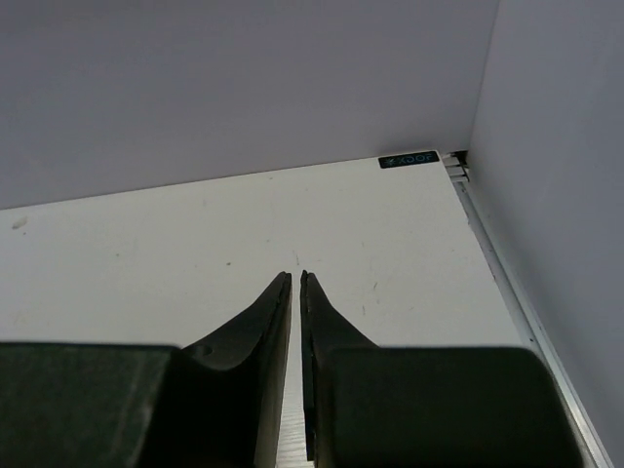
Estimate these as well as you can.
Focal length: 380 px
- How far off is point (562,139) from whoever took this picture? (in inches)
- around 17.3 in
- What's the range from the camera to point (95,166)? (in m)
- around 0.716 m
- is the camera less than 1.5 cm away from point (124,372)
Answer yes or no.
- no
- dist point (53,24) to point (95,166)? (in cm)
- around 25.0 cm
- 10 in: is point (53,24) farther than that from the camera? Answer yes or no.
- yes
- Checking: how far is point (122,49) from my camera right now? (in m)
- around 0.561 m
